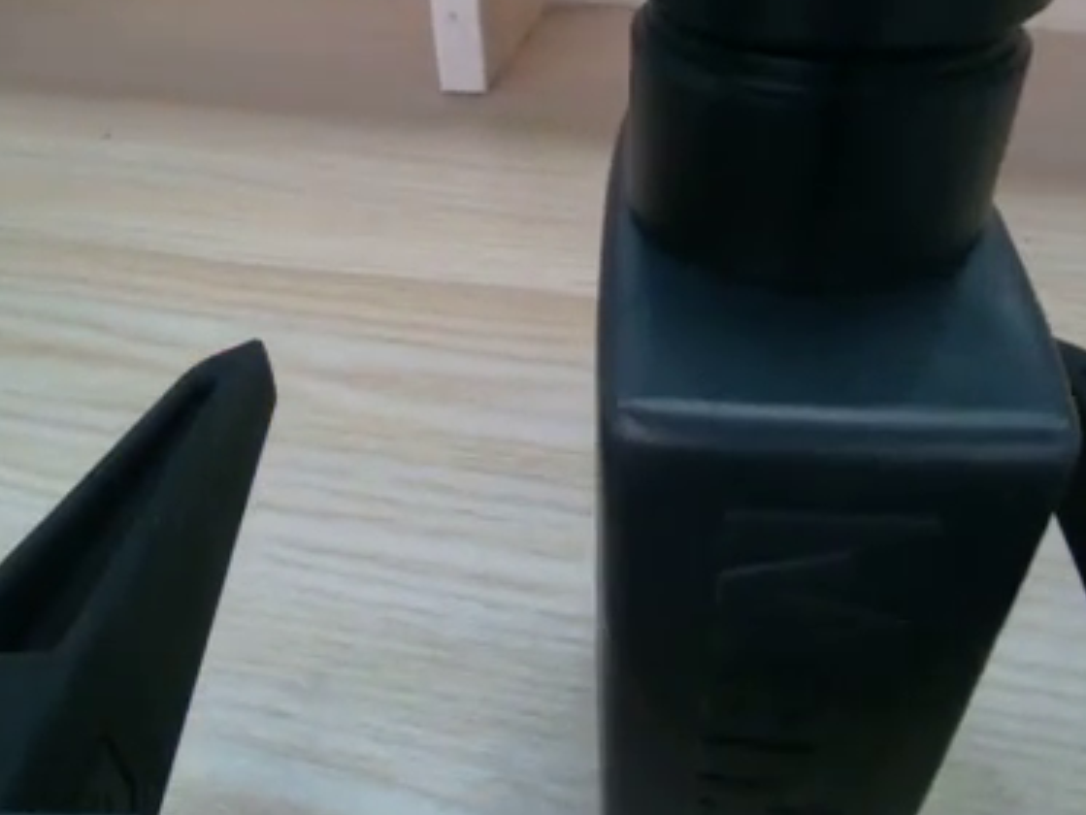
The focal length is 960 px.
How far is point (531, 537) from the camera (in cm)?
19.9
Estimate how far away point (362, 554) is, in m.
0.198
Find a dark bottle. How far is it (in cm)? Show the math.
Pixel: (845, 438)
Edges: (598, 383), (1063, 386)
Span in pixels = sqrt((1063 - 598)^2 + (386 - 383)^2) = 465 px
Real span: about 3.3 cm
Depth = focal length * real span / span in pixels = 960 * 3.3 / 465 = 6.8 cm
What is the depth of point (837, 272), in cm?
7.3
